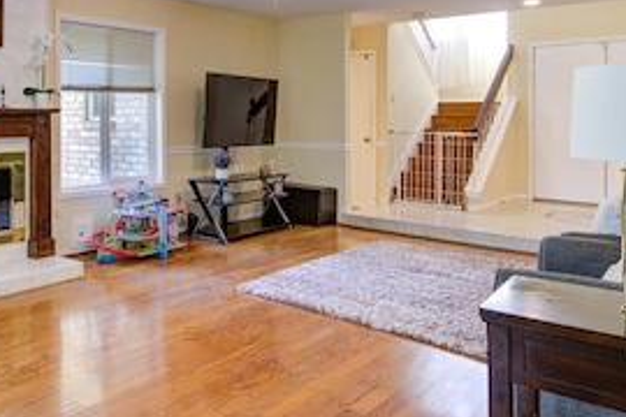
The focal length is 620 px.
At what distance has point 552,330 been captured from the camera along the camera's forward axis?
79.8 inches

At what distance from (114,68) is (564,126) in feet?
19.0

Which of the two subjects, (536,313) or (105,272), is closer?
(536,313)

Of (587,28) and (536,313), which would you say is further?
(587,28)

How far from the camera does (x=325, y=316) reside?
406cm

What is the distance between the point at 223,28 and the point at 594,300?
512cm

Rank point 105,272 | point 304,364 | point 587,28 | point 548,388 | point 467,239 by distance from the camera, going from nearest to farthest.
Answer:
point 548,388, point 304,364, point 105,272, point 467,239, point 587,28

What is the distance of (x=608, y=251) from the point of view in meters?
3.26

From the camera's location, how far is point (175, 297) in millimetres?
4239

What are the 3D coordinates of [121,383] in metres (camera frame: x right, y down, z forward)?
(-0.91, 0.81, 2.90)

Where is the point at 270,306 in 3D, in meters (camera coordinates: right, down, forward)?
(-0.33, 0.61, 4.18)

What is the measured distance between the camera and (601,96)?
6.45 feet

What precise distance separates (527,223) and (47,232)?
4.97 meters

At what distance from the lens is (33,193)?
14.5ft

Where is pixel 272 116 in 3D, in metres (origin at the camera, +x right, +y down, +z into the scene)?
(-0.51, -1.07, 7.13)

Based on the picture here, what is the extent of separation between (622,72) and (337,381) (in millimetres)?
1871

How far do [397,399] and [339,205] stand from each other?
4356 mm

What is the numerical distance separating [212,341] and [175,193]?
2.89 m

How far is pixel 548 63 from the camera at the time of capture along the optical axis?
8678mm

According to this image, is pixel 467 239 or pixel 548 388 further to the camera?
pixel 467 239

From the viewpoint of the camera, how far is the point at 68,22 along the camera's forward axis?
187 inches

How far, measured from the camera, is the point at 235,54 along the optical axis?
675cm

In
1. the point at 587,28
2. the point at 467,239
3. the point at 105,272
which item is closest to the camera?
the point at 105,272
